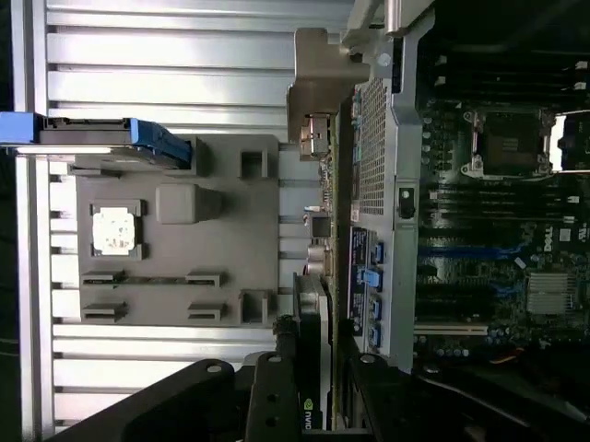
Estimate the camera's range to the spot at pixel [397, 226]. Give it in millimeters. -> 234mm
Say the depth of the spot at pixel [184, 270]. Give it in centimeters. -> 39.8cm
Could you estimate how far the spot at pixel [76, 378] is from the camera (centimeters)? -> 41.3cm
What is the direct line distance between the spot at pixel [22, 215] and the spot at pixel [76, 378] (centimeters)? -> 19.5cm
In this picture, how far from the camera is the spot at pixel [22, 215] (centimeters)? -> 39.8cm
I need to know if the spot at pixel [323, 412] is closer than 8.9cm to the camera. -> No
